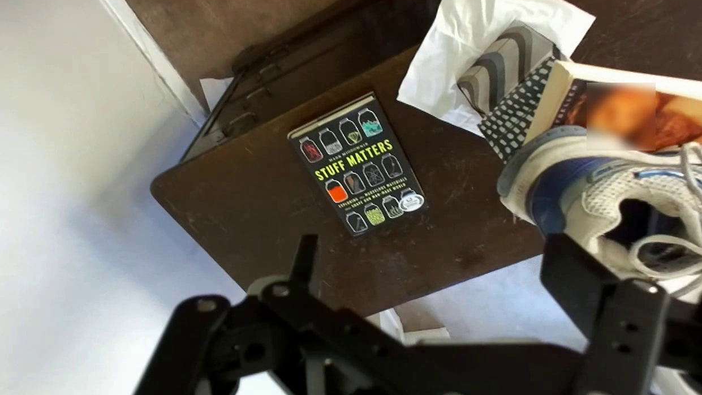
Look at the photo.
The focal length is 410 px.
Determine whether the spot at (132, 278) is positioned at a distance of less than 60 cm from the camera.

Nope

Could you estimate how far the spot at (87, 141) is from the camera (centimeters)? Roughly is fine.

~97 cm

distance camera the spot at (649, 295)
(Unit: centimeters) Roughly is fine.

~11 cm

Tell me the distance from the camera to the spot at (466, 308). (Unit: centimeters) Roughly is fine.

~217 cm

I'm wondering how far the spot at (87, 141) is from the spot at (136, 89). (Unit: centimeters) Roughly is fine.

~30 cm

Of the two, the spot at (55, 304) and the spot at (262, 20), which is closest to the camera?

The spot at (55, 304)

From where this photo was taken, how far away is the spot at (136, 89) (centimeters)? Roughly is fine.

~121 cm

